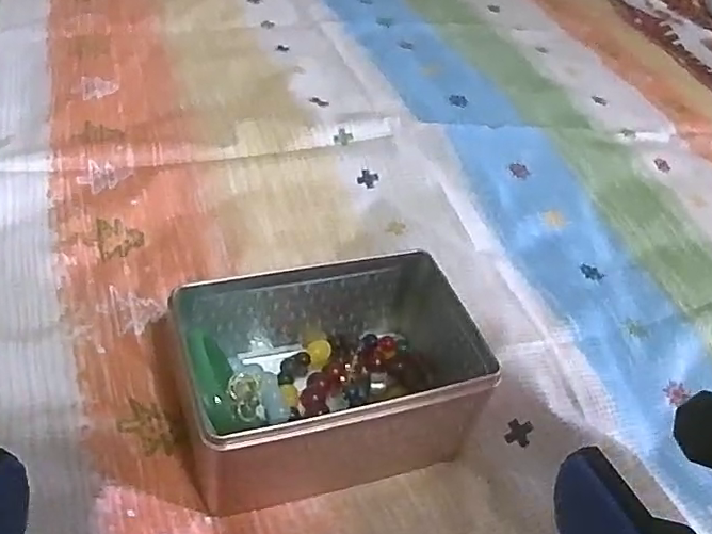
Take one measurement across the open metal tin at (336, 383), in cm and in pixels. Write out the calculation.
True size ≈ 11.3 cm
Edge pixels: (309, 268), (361, 484)
Size in pixels = sqrt((361 - 309)^2 + (484 - 268)^2) = 222 px
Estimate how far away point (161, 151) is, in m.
0.497
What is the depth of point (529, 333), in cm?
38.8
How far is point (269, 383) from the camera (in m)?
0.354
